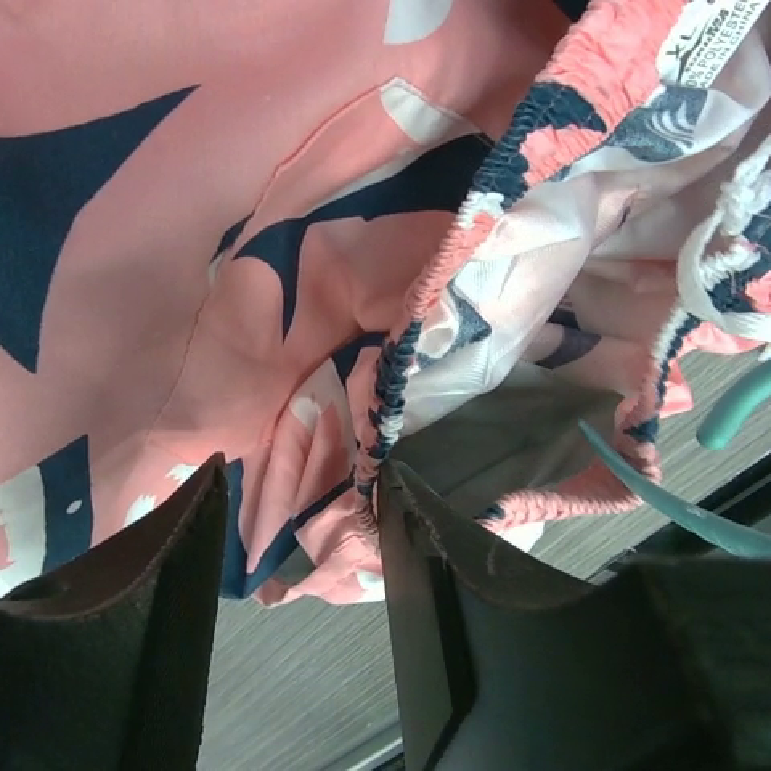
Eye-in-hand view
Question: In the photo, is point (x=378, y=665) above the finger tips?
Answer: No.

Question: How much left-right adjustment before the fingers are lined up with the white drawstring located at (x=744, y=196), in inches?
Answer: For the white drawstring located at (x=744, y=196): 3.7 in to the right.

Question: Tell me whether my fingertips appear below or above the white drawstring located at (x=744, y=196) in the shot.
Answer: The fingertips appear below the white drawstring located at (x=744, y=196) in the shot.

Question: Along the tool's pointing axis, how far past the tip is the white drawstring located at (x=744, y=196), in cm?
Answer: About 3.5 cm.

